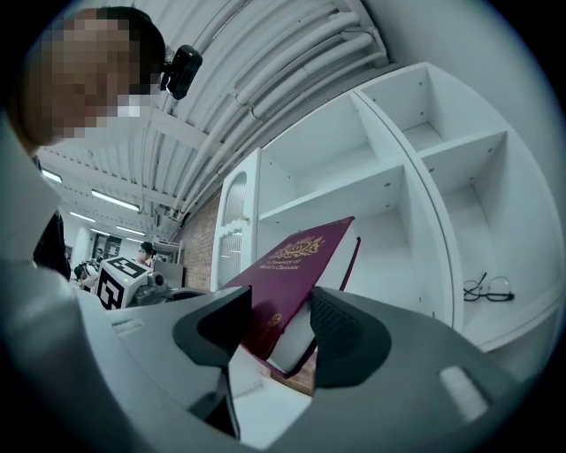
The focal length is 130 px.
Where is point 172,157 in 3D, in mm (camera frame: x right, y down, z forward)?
(-1640, -991, 1534)

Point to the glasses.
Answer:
[498, 296]

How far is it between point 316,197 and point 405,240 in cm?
31.2

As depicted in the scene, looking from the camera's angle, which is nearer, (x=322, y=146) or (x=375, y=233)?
(x=375, y=233)

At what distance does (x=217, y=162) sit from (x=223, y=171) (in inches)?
5.97

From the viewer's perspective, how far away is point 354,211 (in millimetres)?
357

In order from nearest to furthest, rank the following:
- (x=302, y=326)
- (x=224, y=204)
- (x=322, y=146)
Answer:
(x=302, y=326) → (x=322, y=146) → (x=224, y=204)

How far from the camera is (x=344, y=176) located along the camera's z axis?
0.491 metres

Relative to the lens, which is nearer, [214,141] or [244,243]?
[244,243]

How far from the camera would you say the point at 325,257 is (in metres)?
0.115

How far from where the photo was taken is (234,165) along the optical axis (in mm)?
1416

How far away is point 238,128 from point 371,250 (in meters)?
1.234

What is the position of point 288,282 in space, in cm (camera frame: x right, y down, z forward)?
(0.5, 4.9, 10.7)

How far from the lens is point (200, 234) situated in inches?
70.19

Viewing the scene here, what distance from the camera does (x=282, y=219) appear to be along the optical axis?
0.405m

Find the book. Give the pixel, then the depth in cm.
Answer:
(296,274), 11.1 cm

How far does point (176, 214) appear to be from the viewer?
8.137ft

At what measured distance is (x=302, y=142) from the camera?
0.476 m

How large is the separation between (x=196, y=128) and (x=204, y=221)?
123.5 centimetres
